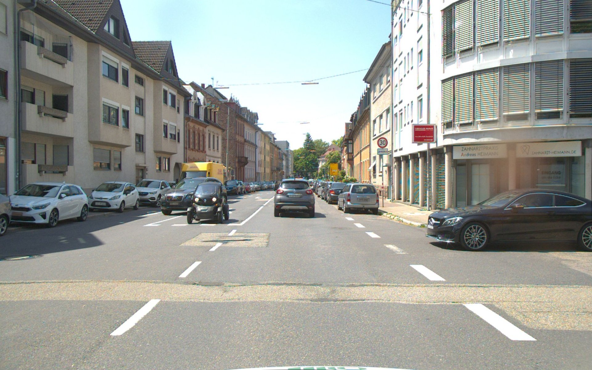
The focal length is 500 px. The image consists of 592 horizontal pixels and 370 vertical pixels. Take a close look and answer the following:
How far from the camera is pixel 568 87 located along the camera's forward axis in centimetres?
1714

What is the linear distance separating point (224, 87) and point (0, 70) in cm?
1877

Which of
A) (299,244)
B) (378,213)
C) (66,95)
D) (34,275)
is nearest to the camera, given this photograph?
(34,275)

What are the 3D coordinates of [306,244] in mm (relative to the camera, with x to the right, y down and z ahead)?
(150, 1490, 12338)

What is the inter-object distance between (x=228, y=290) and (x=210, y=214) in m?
10.8

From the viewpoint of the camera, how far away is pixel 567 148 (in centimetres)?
1763

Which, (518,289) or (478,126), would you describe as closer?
(518,289)

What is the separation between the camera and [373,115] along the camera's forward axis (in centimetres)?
4338

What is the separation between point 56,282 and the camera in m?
7.49

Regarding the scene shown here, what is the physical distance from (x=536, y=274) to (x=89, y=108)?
2819 centimetres

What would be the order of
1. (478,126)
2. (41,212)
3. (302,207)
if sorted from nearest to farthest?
(41,212) → (478,126) → (302,207)

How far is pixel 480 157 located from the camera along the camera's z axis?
19.8 m

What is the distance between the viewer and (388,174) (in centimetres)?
3566

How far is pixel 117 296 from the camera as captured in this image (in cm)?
669

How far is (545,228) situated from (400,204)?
57.4ft

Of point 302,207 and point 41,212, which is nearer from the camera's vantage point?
point 41,212

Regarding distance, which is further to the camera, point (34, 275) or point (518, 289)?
point (34, 275)

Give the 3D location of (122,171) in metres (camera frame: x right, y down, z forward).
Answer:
(-12.66, -0.68, 35.40)

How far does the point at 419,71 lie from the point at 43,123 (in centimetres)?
1919

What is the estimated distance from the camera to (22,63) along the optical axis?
2344 centimetres

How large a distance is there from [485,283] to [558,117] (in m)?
13.3

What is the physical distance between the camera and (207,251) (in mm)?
10578

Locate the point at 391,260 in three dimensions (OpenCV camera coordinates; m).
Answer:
(1.80, 1.48, 9.90)
